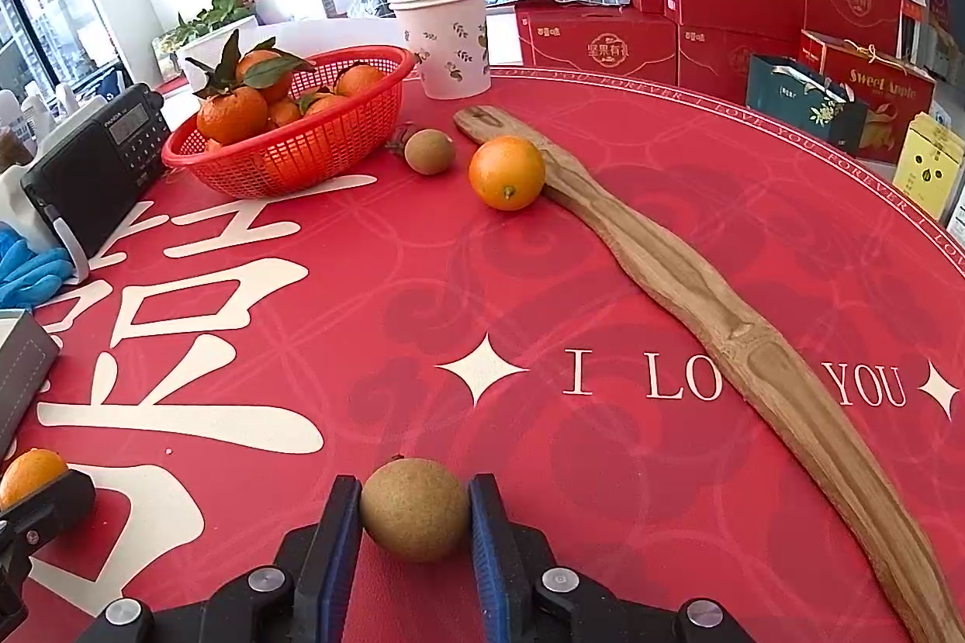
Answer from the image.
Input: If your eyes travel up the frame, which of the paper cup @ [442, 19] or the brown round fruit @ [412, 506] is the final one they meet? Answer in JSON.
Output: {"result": "the paper cup"}
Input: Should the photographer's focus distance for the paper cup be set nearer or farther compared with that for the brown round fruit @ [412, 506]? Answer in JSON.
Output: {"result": "farther"}
